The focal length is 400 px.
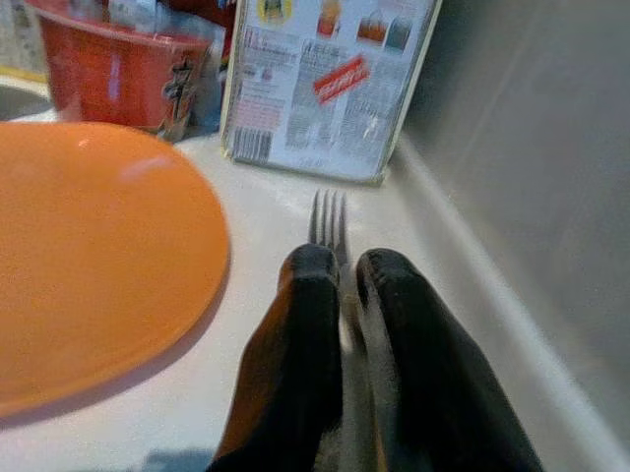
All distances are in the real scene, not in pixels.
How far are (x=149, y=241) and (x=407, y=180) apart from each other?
22.4 centimetres

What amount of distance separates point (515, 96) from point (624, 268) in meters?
0.126

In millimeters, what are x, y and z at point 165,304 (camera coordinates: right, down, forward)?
(-62, 30, 165)

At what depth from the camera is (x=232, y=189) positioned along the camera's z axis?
0.298 metres

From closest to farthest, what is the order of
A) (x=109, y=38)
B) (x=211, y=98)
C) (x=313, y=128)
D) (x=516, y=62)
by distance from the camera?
1. (x=516, y=62)
2. (x=109, y=38)
3. (x=313, y=128)
4. (x=211, y=98)

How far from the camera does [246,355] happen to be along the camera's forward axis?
0.245 feet

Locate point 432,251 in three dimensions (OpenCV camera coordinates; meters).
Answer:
(0.079, 0.013, 0.265)

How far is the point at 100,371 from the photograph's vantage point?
0.425ft

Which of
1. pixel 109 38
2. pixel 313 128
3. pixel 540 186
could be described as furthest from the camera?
pixel 313 128

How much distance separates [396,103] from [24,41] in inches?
13.48

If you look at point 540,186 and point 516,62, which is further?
point 516,62

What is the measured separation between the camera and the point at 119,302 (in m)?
0.166

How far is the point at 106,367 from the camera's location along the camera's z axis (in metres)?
0.132

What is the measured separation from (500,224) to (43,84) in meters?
0.419

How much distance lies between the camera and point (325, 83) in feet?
1.016

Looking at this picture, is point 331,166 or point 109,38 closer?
point 109,38

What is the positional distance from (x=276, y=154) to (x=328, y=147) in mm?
45

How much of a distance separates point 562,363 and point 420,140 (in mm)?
242

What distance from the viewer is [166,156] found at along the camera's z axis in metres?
0.269

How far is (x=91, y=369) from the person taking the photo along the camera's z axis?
0.131 m

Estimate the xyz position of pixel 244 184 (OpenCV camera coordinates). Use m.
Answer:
(-0.054, -0.037, 0.309)

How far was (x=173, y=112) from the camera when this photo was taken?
13.01 inches

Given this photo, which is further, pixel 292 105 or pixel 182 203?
pixel 292 105
